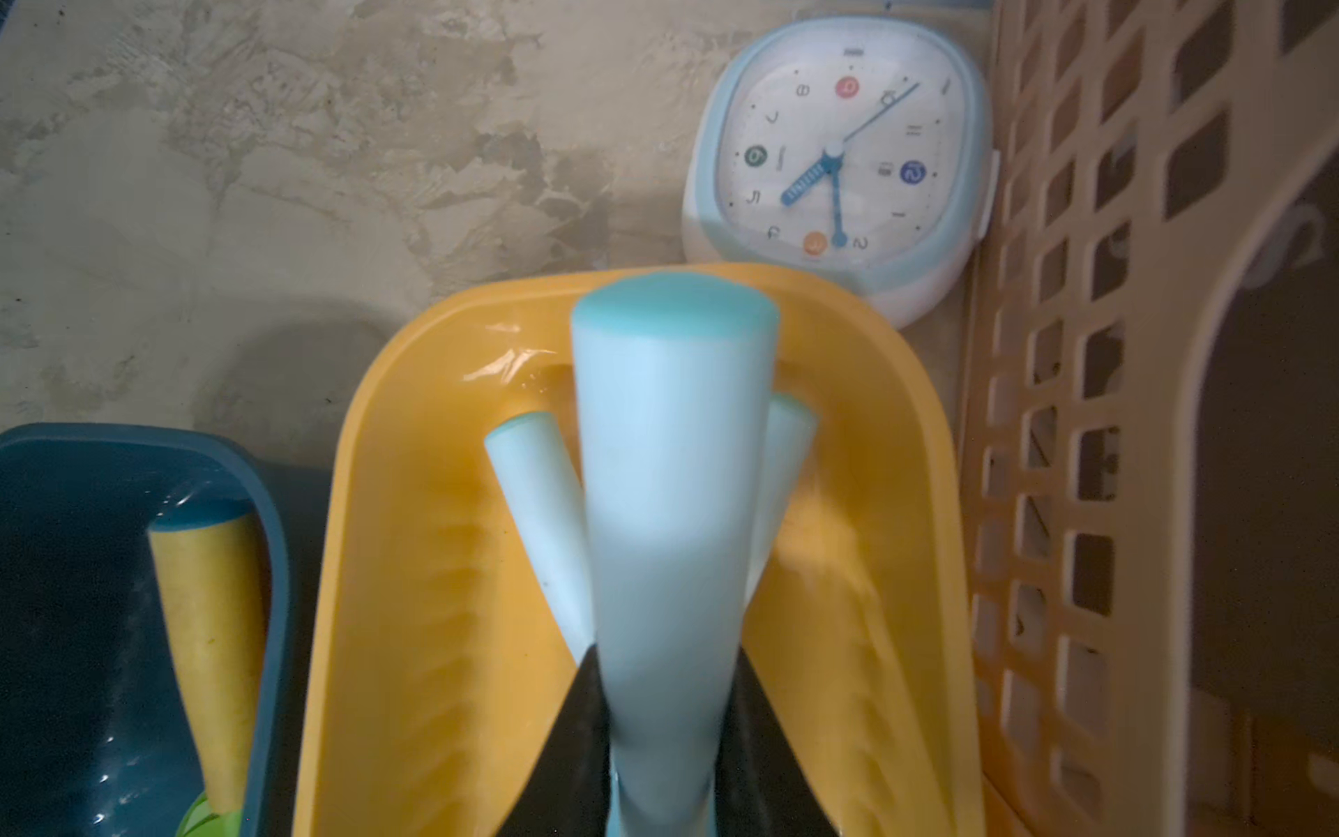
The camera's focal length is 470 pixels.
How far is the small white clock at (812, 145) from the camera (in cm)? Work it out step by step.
Physical size ≈ 9.9 cm
Opposite edges: (706, 112), (992, 202)
Size in pixels = sqrt((992 - 706)^2 + (202 - 112)^2) = 300 px
Distance = focal length * physical size / size in pixels = 470 * 9.9 / 300 = 15.5 cm
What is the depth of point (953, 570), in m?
0.103
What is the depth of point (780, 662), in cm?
16.4
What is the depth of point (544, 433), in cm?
15.6
